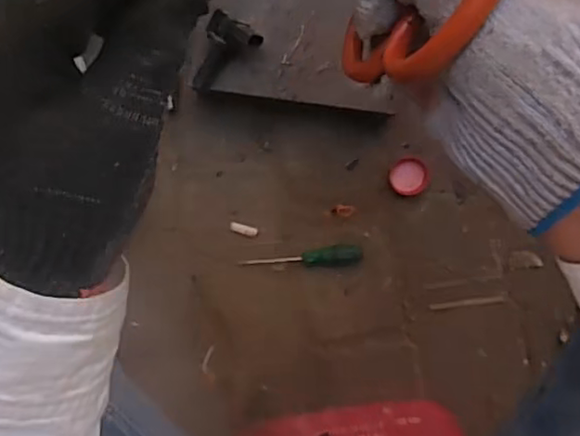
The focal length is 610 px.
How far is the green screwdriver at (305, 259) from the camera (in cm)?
72.7
